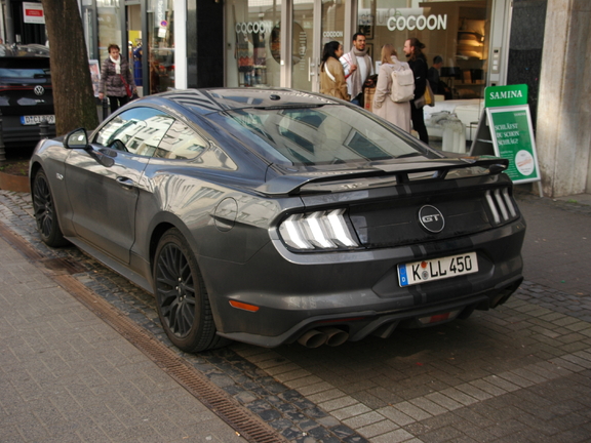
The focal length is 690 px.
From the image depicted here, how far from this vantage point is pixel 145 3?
18184mm

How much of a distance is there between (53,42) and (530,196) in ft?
22.4

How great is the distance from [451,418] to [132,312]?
2.60 metres

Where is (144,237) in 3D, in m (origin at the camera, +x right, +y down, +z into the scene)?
(-1.02, 0.11, 4.67)

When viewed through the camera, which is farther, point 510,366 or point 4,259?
point 4,259

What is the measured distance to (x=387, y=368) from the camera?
417 cm

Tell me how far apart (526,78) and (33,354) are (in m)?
7.48

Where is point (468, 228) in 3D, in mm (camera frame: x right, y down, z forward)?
(996, 38, 3979)

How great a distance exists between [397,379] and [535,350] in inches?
41.4

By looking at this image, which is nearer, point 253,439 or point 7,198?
point 253,439

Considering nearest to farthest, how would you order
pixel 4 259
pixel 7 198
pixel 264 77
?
1. pixel 4 259
2. pixel 7 198
3. pixel 264 77

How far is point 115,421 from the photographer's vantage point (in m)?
3.51

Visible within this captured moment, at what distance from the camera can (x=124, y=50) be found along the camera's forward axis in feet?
64.7

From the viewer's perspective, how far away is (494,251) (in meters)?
4.06

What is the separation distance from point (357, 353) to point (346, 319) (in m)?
0.92

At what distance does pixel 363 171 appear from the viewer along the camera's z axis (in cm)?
366

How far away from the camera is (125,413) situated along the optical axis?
11.8 feet

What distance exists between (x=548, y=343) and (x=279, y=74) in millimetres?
12012

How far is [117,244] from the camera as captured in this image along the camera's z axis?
513 cm

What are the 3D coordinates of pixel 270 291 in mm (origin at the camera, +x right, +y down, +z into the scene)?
(-132, 368, 3622)

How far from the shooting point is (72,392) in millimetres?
3836

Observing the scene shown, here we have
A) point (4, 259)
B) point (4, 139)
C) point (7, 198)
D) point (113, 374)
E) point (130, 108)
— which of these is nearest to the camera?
point (113, 374)

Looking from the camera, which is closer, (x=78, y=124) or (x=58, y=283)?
(x=58, y=283)
